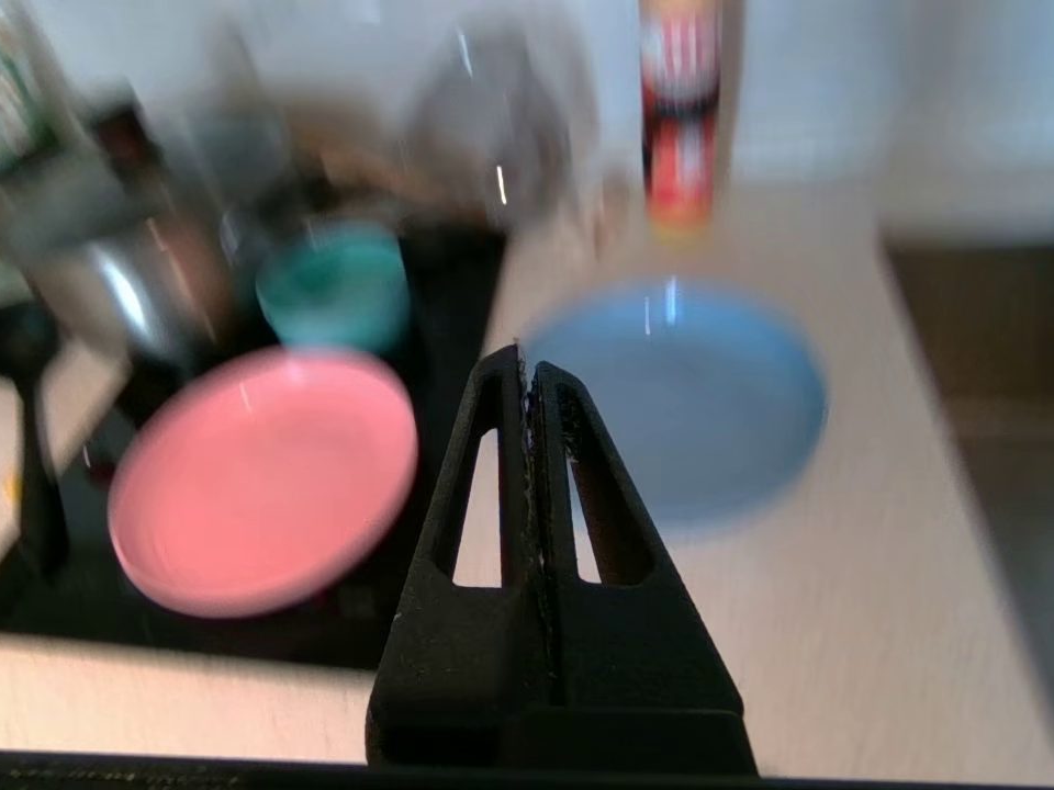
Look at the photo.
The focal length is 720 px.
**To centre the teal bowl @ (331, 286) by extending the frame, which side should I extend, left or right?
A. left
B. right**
A.

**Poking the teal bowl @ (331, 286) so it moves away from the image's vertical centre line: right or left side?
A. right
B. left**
A.

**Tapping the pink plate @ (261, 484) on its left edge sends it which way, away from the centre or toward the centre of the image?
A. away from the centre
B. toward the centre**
B.

